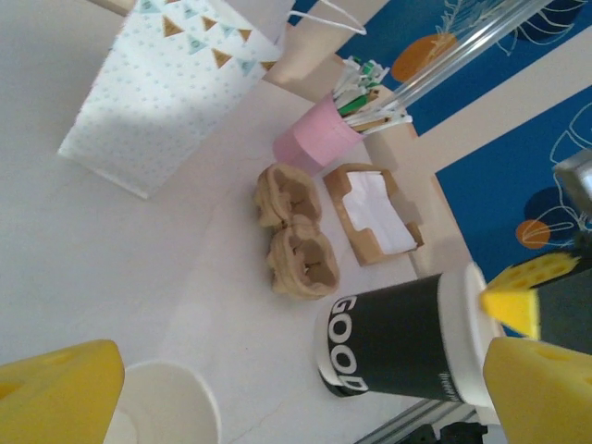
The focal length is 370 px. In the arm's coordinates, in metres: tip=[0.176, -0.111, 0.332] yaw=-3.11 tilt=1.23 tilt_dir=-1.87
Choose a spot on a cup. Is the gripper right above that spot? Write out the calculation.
Cup: pixel (398, 339)
Spot straight below the gripper: below the picture
Gap right in the picture ≈ 0.121 m
Gap up in the picture ≈ 0.045 m
Picture right, in the arm's axes = (cos(yaw), sin(yaw)) = (cos(-3.11), sin(-3.11)) = (-1.000, -0.032)
Picture up, in the arm's axes = (-sin(yaw), cos(yaw)) = (0.032, -1.000)
Move = gap right × picture right + gap up × picture up = 0.121 × (-1.000, -0.032) + 0.045 × (0.032, -1.000) = (-0.120, -0.049) m
Target = tip + move = (0.176, -0.111) + (-0.120, -0.049) = (0.056, -0.160) m
Distance to move = √((-0.120)² + (-0.049)²) = 0.130 m
Lined up (within 0.02 m)? 0.130 ≥ 0.02, so no
